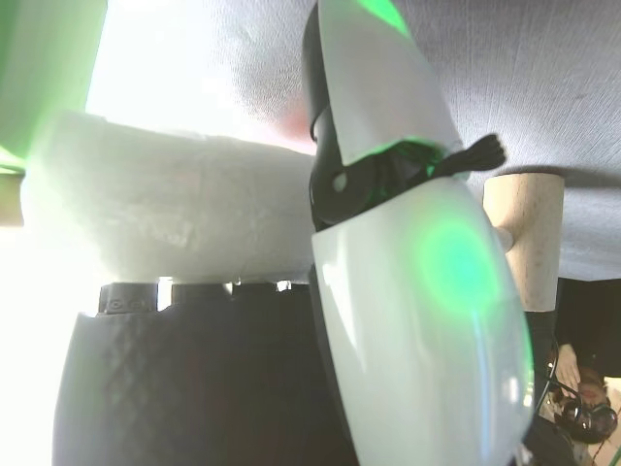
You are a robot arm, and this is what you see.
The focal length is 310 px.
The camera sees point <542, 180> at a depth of 14.9 cm.
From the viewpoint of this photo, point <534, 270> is 14.7 cm away.
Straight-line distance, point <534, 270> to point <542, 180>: 4.5 cm.
